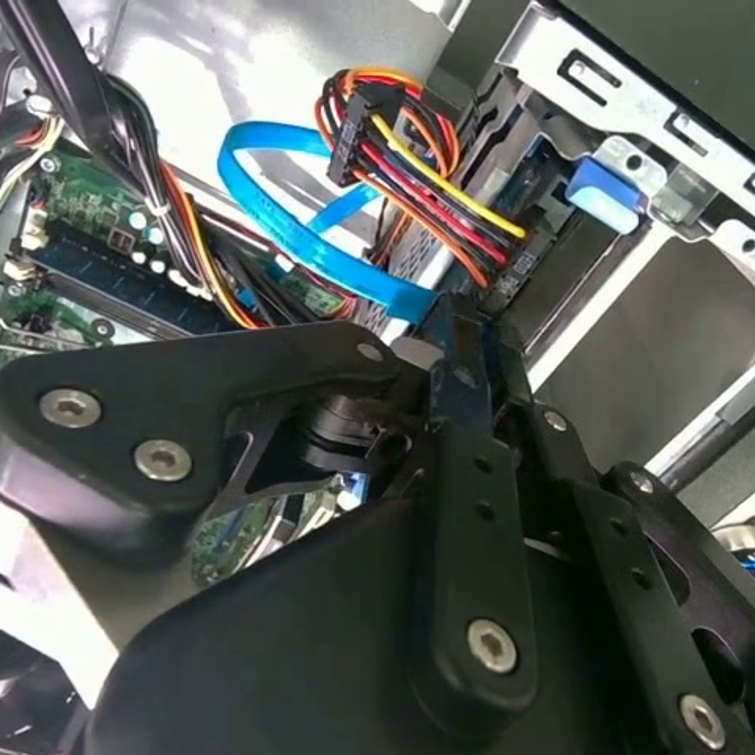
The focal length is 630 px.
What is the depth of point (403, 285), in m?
0.159
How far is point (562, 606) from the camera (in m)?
0.083
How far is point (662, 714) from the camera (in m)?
0.064
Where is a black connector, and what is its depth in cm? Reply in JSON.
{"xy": [370, 101], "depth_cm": 13.9}
